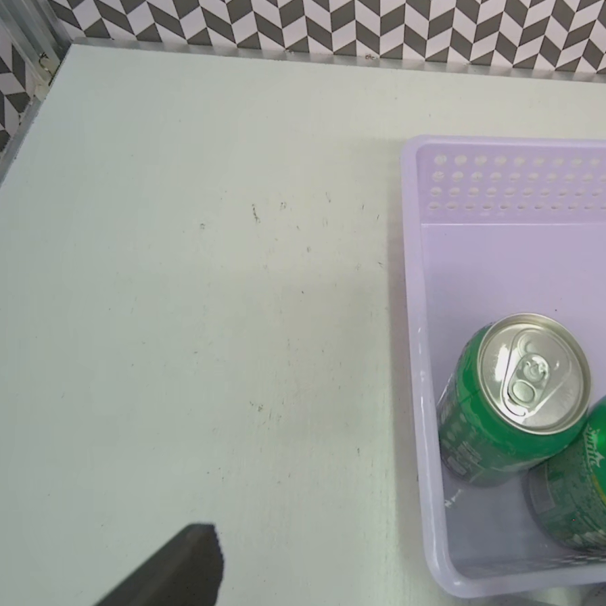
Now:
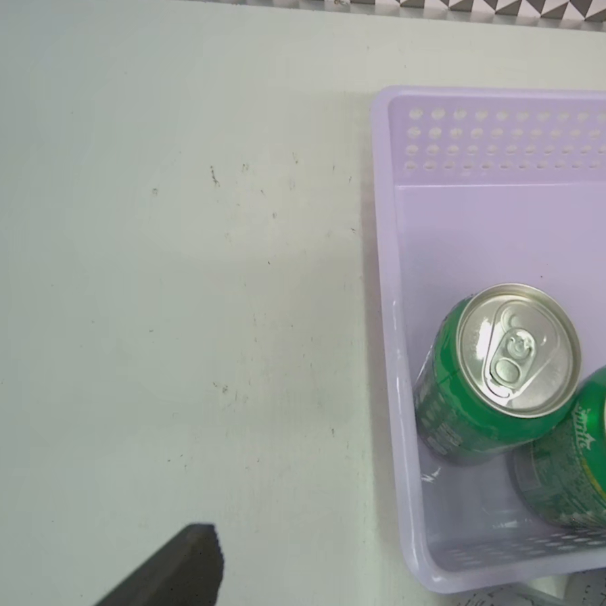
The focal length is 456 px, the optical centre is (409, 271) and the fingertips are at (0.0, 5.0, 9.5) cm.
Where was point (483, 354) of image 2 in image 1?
[501, 376]
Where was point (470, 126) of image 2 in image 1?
[490, 171]
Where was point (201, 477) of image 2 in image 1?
[236, 490]
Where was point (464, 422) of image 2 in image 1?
[483, 439]
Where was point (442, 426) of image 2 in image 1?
[463, 445]
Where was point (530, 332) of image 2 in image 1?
[544, 357]
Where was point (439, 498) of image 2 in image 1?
[458, 520]
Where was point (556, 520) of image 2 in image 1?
[569, 541]
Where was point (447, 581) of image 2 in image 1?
[466, 586]
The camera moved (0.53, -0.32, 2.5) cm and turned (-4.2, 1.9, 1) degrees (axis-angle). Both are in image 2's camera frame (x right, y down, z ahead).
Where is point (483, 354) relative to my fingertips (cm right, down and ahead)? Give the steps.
Same point in image 1: (501, 376)
Lens distortion: small, but non-square pixels can throw off triangulation
Depth by eye ~ 18.7 cm
Right of the camera ~ 3.0 cm
Down from the camera ~ 3.2 cm
Offset = (right, down, depth) - fingertips = (3.0, 3.2, 18.7) - (0.0, 5.0, 9.5) = (3.0, -1.8, 9.2) cm
Between the fingers? no
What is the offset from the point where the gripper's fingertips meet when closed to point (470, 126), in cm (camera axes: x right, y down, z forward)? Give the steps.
Same point in image 1: (490, 171)
Lens distortion: small
Without the rotation = (490, 171) rotated by (4.2, -1.9, -1) degrees = (474, 135)
Shift in y = 135 - 126 = 9 px, too small to triangulate
Depth by eye ~ 31.4 cm
Right of the camera ~ 4.2 cm
Down from the camera ~ -9.3 cm
Offset = (right, down, depth) - fingertips = (4.2, -9.3, 31.4) - (0.0, 5.0, 9.5) = (4.2, -14.3, 21.9) cm
Between the fingers? no
